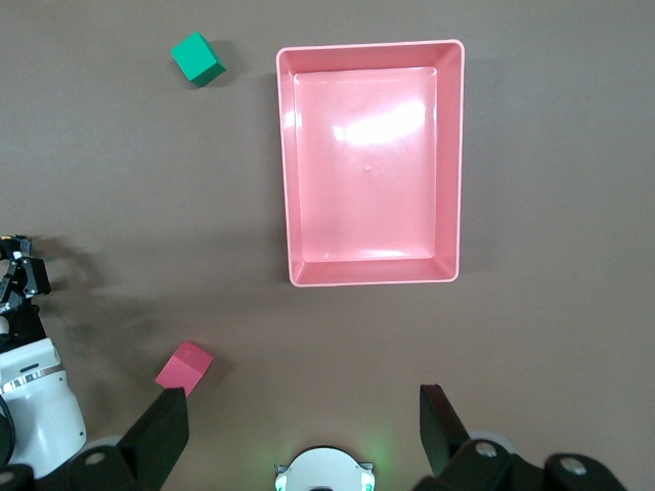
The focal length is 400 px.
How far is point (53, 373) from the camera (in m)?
0.51
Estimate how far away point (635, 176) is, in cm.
62.2
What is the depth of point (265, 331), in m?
0.70
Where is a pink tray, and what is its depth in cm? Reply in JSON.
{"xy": [451, 173], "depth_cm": 56.4}
